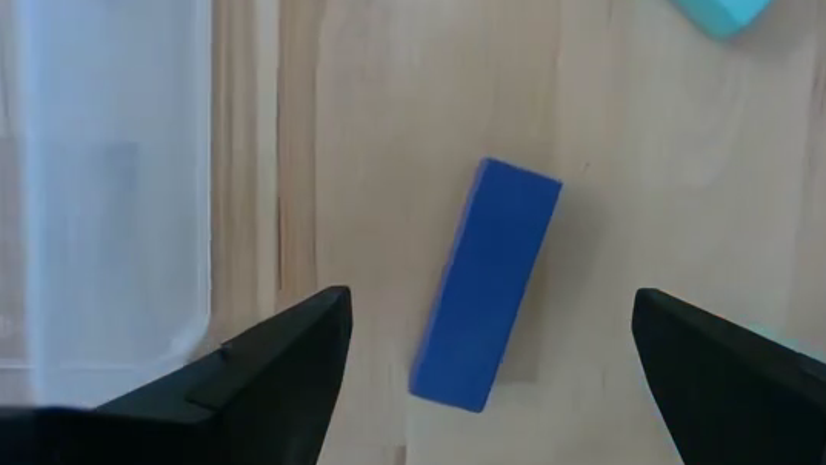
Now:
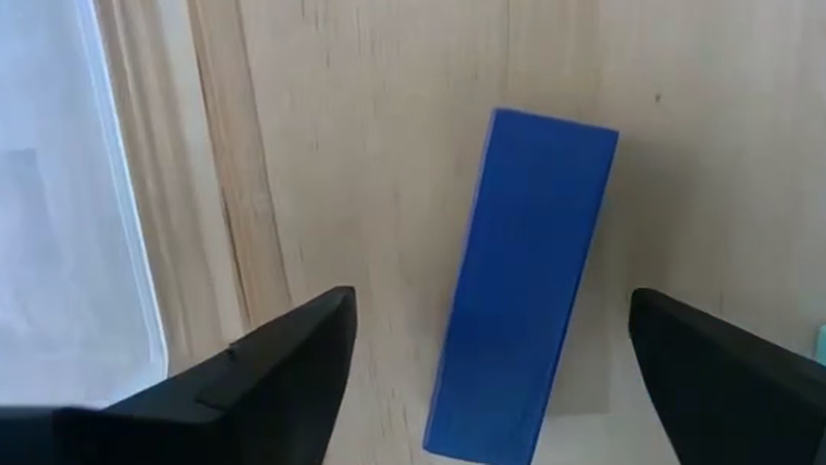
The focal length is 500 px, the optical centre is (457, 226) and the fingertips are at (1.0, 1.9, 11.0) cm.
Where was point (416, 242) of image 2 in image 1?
[415, 247]
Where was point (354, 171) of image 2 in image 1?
[379, 191]
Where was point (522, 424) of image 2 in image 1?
[479, 380]
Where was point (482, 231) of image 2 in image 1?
[469, 238]
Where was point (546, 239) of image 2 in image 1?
[511, 247]
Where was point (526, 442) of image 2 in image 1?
[481, 393]
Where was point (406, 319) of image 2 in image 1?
[400, 305]
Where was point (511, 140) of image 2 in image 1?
[493, 180]
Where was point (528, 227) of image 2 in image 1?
[500, 237]
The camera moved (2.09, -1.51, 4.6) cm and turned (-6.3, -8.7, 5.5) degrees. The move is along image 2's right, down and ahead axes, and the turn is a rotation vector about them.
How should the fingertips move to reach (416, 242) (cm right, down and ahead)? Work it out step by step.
In image 1: (415, 247)
Lens distortion: small
With the camera's turn undone = (415, 247) rotated by (6.3, 8.7, -5.5) degrees = (491, 192)
Disparity in x = 491 - 416 = 75 px
Pixels from centre = 491 - 457 = 34 px
Depth = (focal length * move right - pixels from centre * move ahead) / disparity = (500 * 2.09 - 34 * 4.6) / 75 = (1045 - 156.4) / 75 = 888.6 / 75 = 11.8 cm
Right of the camera = (x - centre x) * depth / focal length = (416 - 457) * 11.8 / 500 = -1.0 cm
Down from the camera = (y - centre y) * depth / focal length = (242 - 226) * 11.8 / 500 = 0.4 cm
From the fingertips = (right, down, depth) - fingertips = (-1.0, 0.4, 11.8) - (1.0, 1.9, 11.0) = (-2.0, -1.5, 0.8) cm
Is that point where the fingertips would close? maybe
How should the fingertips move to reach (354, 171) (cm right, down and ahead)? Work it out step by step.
In image 1: (379, 191)
Lens distortion: small
With the camera's turn undone = (379, 191) rotated by (6.3, 8.7, -5.5) degrees = (449, 140)
Disparity in x = 449 - 354 = 95 px
Pixels from centre = 449 - 457 = -8 px
Depth = (focal length * move right - pixels from centre * move ahead) / disparity = (500 * 2.09 - (-8) * 4.6) / 95 = (1045 - (-36.8)) / 95 = 1081.8 / 95 = 11.4 cm
Right of the camera = (x - centre x) * depth / focal length = (354 - 457) * 11.4 / 500 = -2.3 cm
Down from the camera = (y - centre y) * depth / focal length = (171 - 226) * 11.4 / 500 = -1.3 cm
From the fingertips = (right, down, depth) - fingertips = (-2.3, -1.3, 11.4) - (1.0, 1.9, 11.0) = (-3.3, -3.2, 0.4) cm
Is that point where the fingertips would close? no
